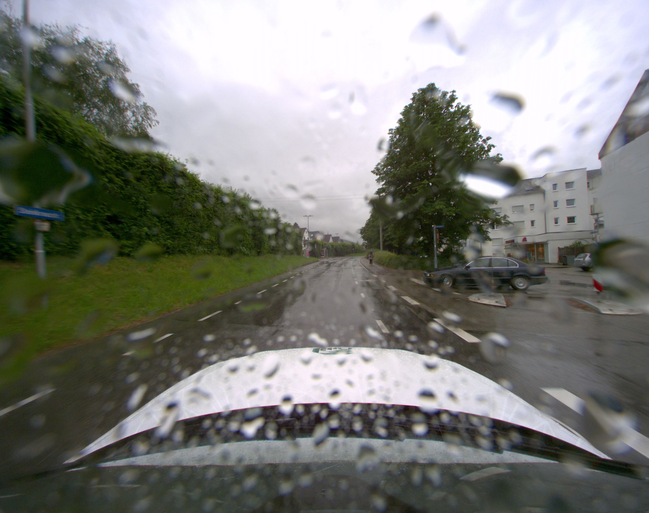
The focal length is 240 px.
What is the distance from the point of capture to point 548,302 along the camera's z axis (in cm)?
721

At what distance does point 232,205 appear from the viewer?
17817 mm

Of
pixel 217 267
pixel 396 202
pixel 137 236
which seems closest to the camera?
pixel 137 236

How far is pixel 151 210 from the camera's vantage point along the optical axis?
32.7 ft

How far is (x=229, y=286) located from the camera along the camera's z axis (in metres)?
10.9

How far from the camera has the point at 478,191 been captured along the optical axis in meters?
17.0

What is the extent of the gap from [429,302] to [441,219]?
13119 millimetres

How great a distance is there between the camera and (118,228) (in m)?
8.72

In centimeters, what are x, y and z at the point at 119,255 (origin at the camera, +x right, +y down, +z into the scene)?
(-764, 0, 884)

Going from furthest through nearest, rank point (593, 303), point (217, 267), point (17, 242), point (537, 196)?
1. point (537, 196)
2. point (217, 267)
3. point (593, 303)
4. point (17, 242)

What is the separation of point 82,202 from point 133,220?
6.30ft

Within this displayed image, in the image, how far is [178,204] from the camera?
11384mm

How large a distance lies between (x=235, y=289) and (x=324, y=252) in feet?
175

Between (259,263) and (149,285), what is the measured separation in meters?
11.8

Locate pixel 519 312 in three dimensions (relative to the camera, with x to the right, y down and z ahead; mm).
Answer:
(4732, 1414, 6036)

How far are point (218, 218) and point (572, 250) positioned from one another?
36.7 m

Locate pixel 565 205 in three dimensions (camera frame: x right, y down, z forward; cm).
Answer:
(3966, -826, 4065)

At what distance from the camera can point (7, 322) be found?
13.9 ft

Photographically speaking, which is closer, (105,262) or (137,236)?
(105,262)

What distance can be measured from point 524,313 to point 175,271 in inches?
460

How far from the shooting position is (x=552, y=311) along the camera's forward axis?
600 centimetres

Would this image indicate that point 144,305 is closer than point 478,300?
Yes

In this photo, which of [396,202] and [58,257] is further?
[396,202]
